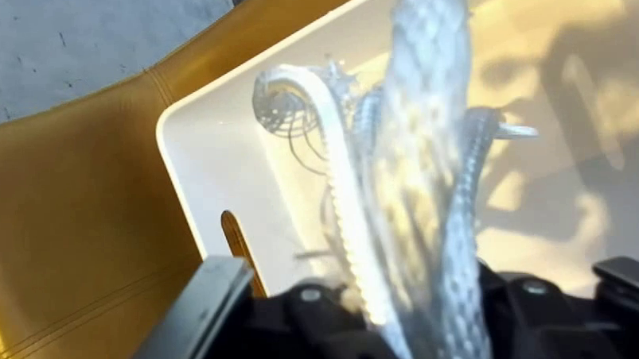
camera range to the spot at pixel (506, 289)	128 mm
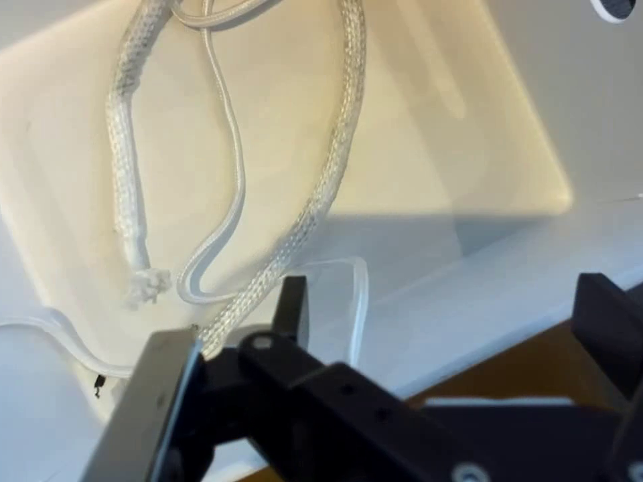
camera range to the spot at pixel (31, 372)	304 mm
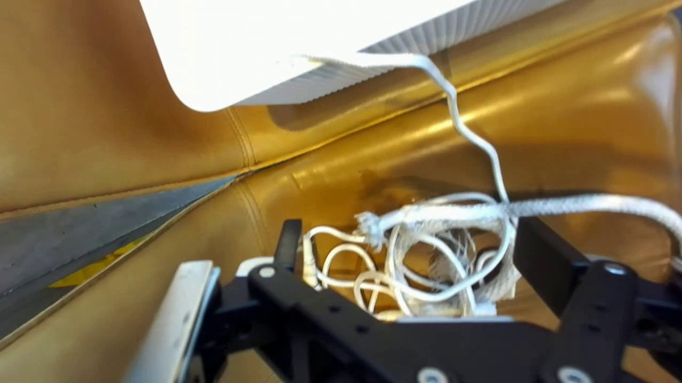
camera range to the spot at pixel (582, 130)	348 mm
